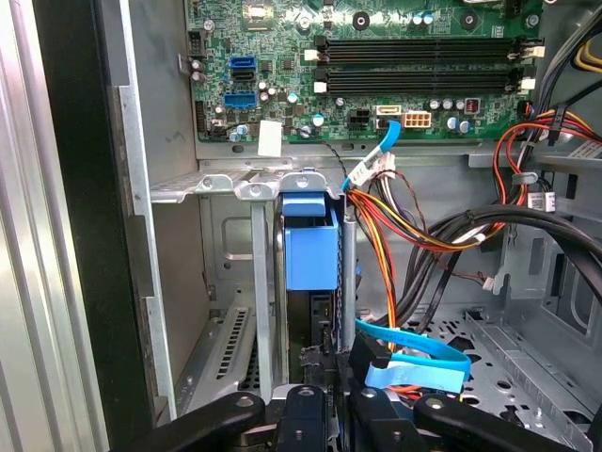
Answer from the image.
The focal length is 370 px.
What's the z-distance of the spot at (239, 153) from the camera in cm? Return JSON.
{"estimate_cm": 28.9}
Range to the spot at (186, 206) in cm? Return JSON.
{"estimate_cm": 26.9}
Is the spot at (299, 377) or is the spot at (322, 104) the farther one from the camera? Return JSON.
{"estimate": "spot at (322, 104)"}
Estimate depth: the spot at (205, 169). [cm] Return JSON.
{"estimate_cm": 29.0}
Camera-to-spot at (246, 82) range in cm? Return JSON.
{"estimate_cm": 27.0}
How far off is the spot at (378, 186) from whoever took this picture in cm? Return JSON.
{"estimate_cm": 28.6}
